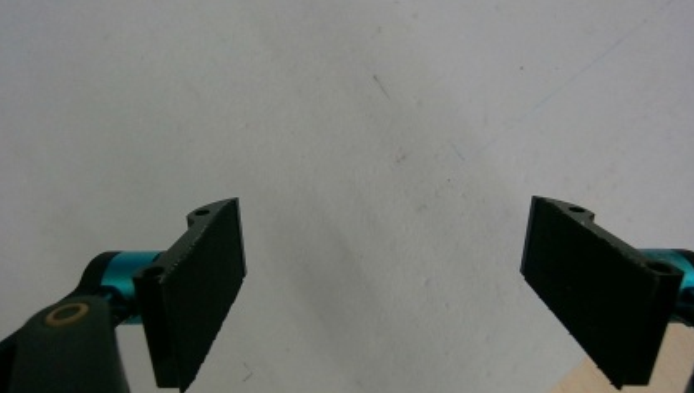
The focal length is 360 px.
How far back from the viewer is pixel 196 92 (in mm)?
179

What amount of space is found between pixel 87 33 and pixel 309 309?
6.84 inches

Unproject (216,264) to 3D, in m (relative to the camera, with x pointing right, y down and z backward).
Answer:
(-0.031, 0.016, -0.085)

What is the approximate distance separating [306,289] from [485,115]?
0.13 metres

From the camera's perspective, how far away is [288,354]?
0.569 ft

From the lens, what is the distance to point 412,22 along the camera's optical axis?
197 mm

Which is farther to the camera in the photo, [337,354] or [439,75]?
[439,75]

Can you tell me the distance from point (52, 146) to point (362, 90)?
0.15 m

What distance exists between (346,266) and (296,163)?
5.7cm

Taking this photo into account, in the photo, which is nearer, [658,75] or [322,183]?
[322,183]

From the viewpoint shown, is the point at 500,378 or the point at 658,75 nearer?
the point at 500,378

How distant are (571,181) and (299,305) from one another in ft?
0.54

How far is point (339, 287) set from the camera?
0.18 meters

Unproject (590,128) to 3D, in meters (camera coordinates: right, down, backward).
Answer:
(0.139, -0.039, -0.206)

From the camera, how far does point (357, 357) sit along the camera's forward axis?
178 mm

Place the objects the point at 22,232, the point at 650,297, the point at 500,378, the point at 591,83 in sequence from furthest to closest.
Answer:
the point at 591,83
the point at 500,378
the point at 22,232
the point at 650,297

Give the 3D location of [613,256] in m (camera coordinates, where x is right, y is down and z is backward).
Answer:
(0.052, 0.012, -0.071)

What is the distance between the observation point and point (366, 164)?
18.7cm

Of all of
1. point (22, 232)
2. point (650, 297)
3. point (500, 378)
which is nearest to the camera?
point (650, 297)

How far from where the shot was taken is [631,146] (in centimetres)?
20.8

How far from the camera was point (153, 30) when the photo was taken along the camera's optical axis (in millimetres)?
179

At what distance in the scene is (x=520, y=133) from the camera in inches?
7.87

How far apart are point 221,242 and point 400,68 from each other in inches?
5.72
